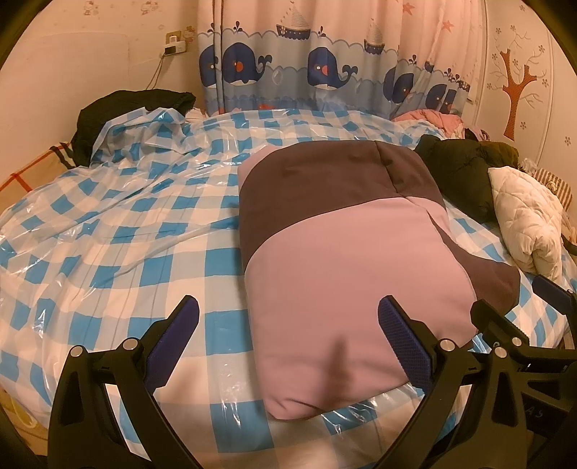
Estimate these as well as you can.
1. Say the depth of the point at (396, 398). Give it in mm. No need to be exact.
172 millimeters.
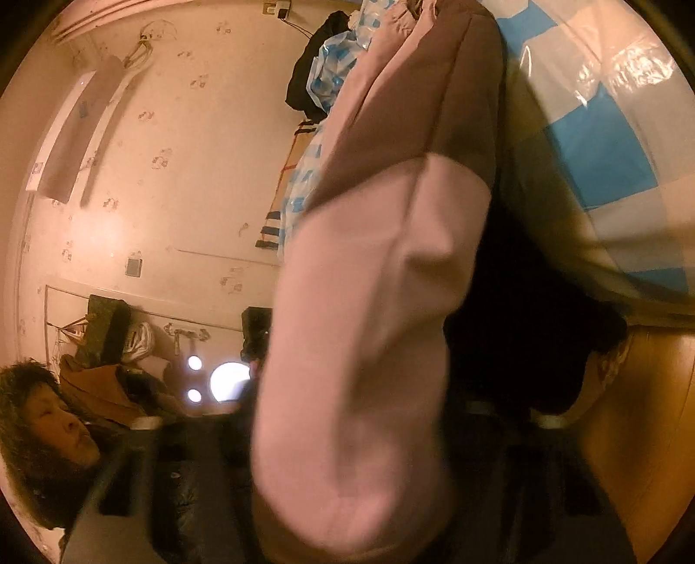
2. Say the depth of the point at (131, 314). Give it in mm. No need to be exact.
994 millimeters.
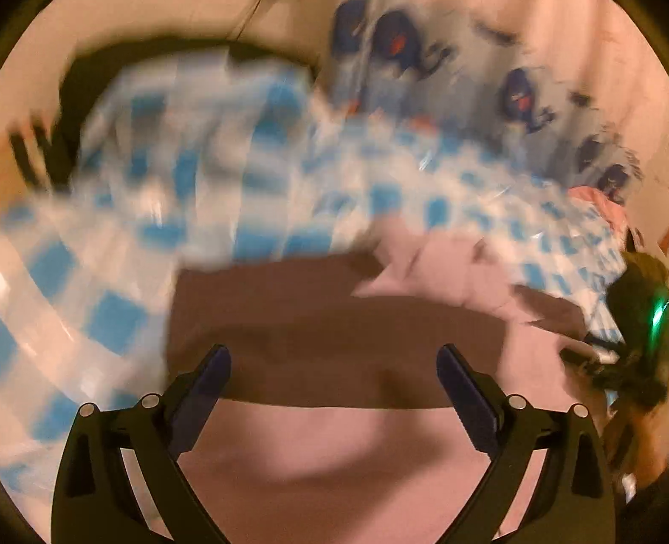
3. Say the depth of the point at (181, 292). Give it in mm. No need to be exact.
198 millimeters.
